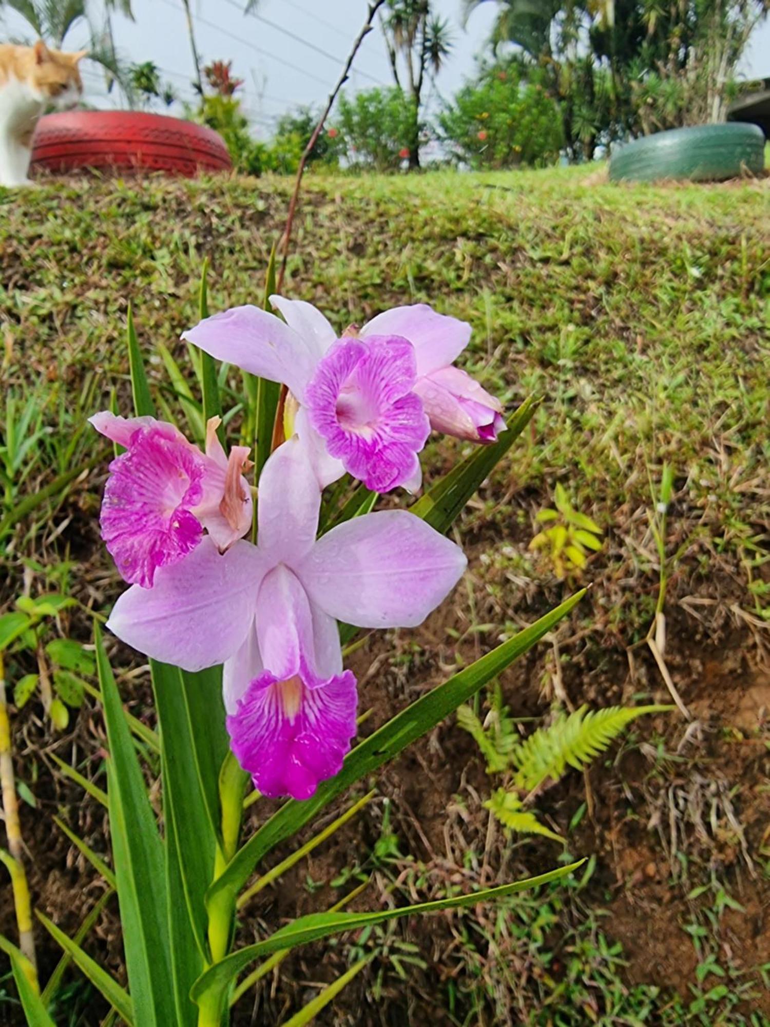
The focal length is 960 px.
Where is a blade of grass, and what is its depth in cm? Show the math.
Position in the image: (352, 921)
Edges: (195, 983), (583, 859)
Span in pixels = √((583 - 195)² + (983 - 859)²) = 407 px
Real span ≈ 13.3 cm
Distance = focal length × real span / span in pixels = 960 × 13.3 / 407 = 31.4 cm
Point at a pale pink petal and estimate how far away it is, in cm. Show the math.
Position in the image: (382, 570)
Edges: (297, 576), (466, 562)
Span in pixels = √((466 - 297)² + (576 - 562)²) = 170 px
Real span ≈ 5.0 cm
Distance = focal length × real span / span in pixels = 960 × 5.0 / 170 = 28.2 cm
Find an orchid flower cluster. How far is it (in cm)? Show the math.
Position in the image: (287, 558)
Edges: (234, 752), (394, 308)
Span in pixels = √((394 - 234)² + (752 - 308)²) = 472 px
Real span ≈ 13.7 cm
Distance = focal length × real span / span in pixels = 960 × 13.7 / 472 = 27.9 cm
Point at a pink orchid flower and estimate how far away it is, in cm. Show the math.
Position in the image: (289, 617)
Edges: (225, 706), (376, 512)
Span in pixels = √((376 - 225)² + (706 - 512)²) = 246 px
Real span ≈ 7.2 cm
Distance = focal length × real span / span in pixels = 960 × 7.2 / 246 = 28.1 cm
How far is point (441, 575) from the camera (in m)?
0.283
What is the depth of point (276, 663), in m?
0.275
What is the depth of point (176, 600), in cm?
27.0
